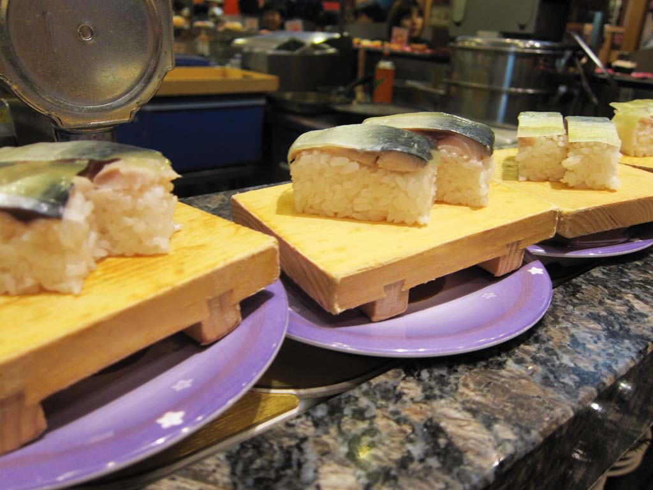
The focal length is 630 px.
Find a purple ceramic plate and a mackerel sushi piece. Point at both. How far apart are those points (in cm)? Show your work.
Purple ceramic plate: at (433, 315), depth ≈ 29.6 cm
Mackerel sushi piece: at (363, 173), depth ≈ 29.9 cm
Difference across the image ≈ 7.4 cm
Depth difference = 29.9 - 29.6 = 0.3 cm
Distance = √(difference across the image² + depth difference²) = √(7.4² + 0.3²) = 7.4 cm
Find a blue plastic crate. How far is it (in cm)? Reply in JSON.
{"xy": [199, 131], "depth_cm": 77.6}
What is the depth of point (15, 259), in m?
0.24
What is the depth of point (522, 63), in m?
0.69
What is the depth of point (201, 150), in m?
0.79
